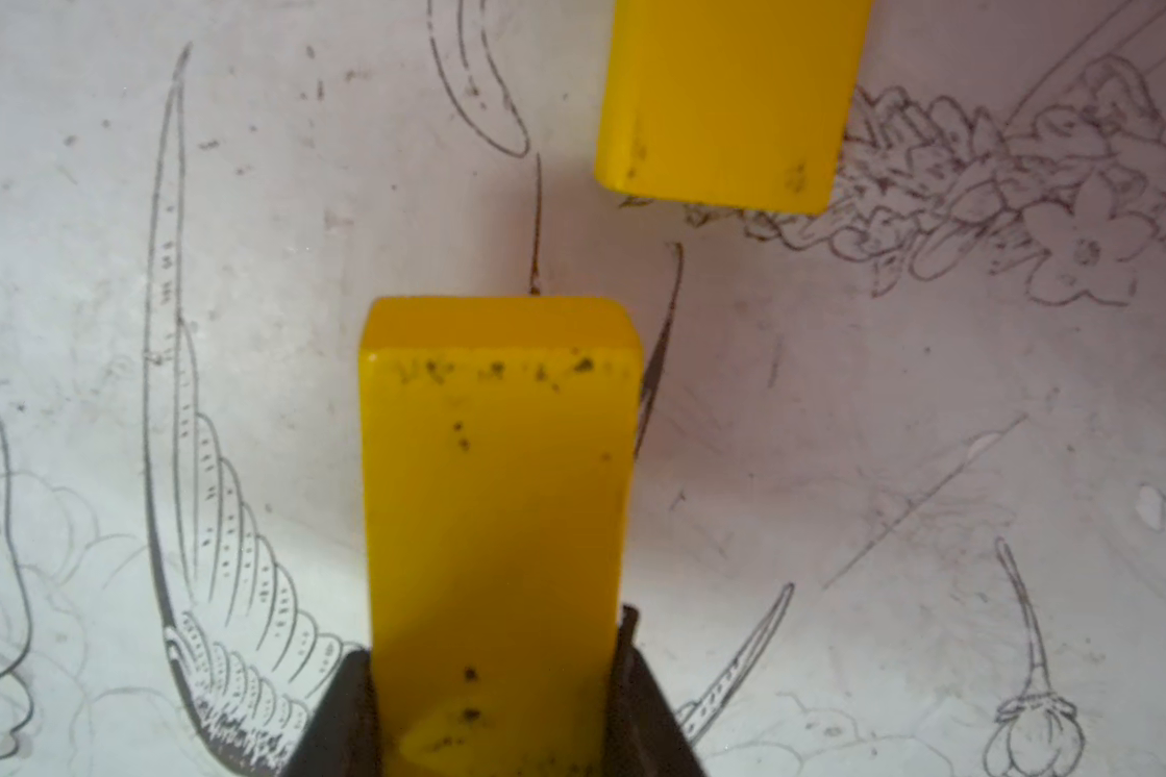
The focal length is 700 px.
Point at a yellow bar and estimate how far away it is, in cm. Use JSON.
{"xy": [496, 384], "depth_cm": 7.3}
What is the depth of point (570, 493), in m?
0.078
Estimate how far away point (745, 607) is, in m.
0.128
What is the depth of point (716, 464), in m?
0.120
